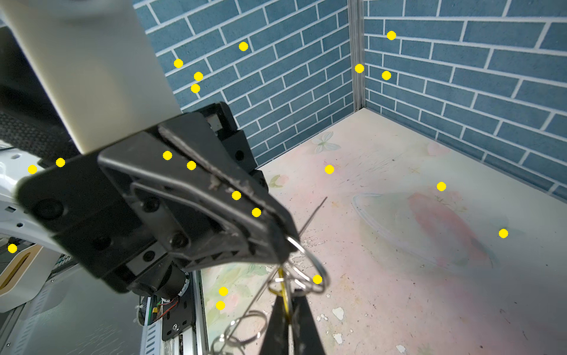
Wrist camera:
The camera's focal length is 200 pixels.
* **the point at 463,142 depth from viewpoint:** 51.7 centimeters.
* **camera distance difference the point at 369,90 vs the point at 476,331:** 44.0 centimeters.
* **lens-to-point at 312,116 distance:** 75.8 centimeters.
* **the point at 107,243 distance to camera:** 8.7 centimeters.
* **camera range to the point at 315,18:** 58.2 centimeters.
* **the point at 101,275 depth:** 8.7 centimeters.
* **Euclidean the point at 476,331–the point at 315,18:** 74.8 centimeters.
